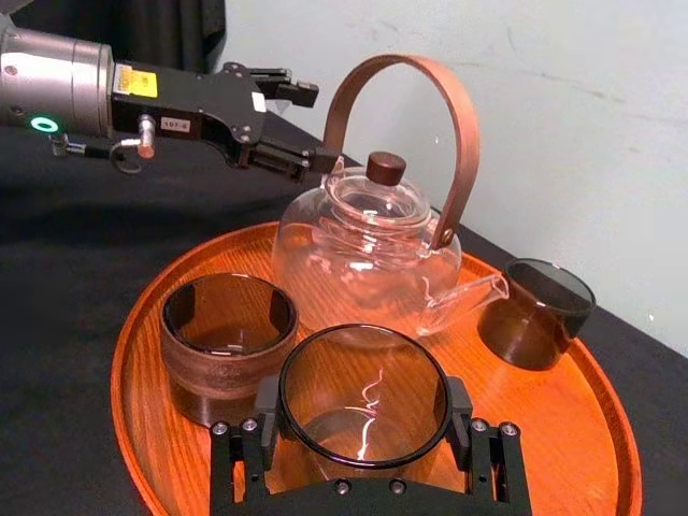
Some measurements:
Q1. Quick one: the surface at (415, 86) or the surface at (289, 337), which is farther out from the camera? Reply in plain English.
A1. The surface at (415, 86) is deeper.

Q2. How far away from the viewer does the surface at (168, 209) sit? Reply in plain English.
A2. Somewhere near 42.9cm.

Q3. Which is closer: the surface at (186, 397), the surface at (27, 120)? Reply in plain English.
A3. Closer: the surface at (186, 397)

